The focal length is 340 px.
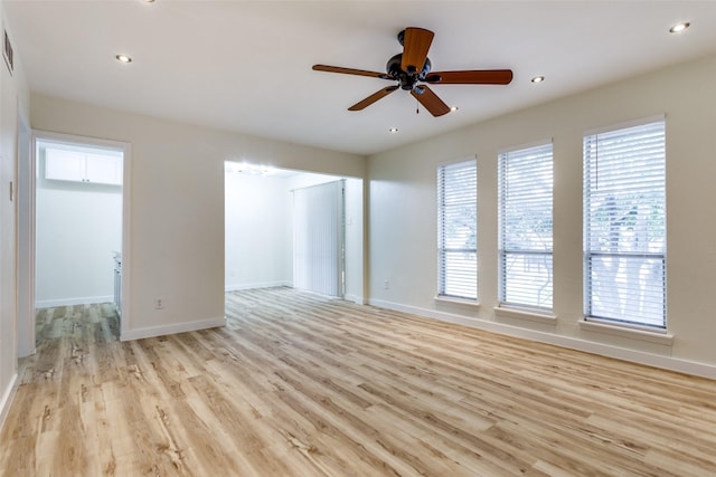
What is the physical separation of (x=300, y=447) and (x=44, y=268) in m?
6.38

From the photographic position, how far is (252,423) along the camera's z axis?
2158 millimetres

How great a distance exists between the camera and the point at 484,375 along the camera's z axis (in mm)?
2912

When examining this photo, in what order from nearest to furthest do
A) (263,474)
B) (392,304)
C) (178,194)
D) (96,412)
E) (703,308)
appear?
1. (263,474)
2. (96,412)
3. (703,308)
4. (178,194)
5. (392,304)

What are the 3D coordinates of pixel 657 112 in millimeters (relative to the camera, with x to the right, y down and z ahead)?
(2686, -1134, 3066)

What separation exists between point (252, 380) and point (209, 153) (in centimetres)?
310

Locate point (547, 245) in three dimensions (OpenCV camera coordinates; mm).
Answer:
(2118, 75, 3816)

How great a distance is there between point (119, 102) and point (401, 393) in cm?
409

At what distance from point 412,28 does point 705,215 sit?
2863 millimetres

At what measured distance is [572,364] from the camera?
10.3 feet

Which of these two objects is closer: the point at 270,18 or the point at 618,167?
the point at 270,18

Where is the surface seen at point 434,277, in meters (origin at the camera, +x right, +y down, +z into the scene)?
(1.12, 0.57, 5.01)

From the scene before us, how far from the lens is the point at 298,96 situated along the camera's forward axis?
139 inches

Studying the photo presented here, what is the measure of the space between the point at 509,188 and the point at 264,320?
3.75m

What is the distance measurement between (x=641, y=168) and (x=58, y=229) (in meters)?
8.29

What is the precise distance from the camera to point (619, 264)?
10.8 feet

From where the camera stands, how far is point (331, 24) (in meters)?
2.37

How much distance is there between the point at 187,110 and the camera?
3.92 m

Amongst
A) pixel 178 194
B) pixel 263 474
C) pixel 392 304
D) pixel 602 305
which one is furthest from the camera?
pixel 392 304

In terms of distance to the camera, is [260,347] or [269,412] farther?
[260,347]

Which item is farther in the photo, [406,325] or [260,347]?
[406,325]

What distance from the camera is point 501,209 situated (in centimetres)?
422

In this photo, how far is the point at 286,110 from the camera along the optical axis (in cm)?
392
